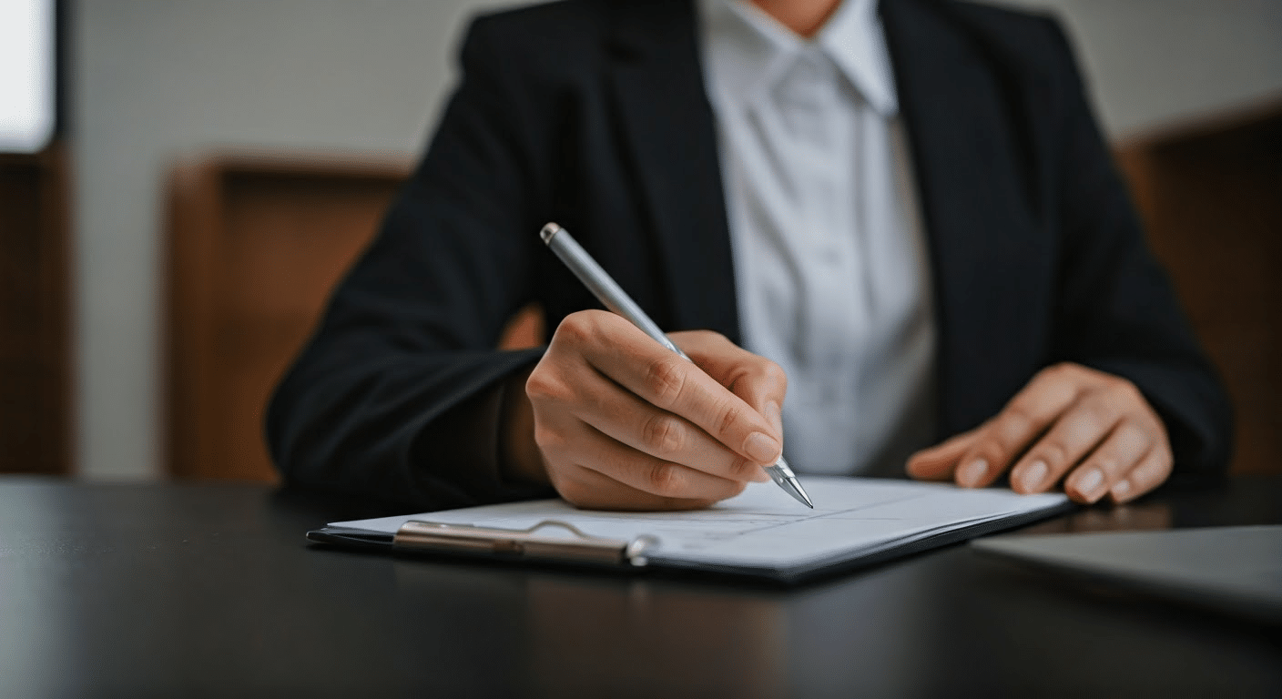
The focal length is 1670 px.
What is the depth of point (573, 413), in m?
0.696
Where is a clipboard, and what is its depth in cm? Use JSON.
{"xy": [717, 527], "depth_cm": 64.3}
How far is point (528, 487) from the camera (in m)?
0.782
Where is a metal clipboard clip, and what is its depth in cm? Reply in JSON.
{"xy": [523, 542], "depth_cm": 59.8}
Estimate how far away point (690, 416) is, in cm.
66.1
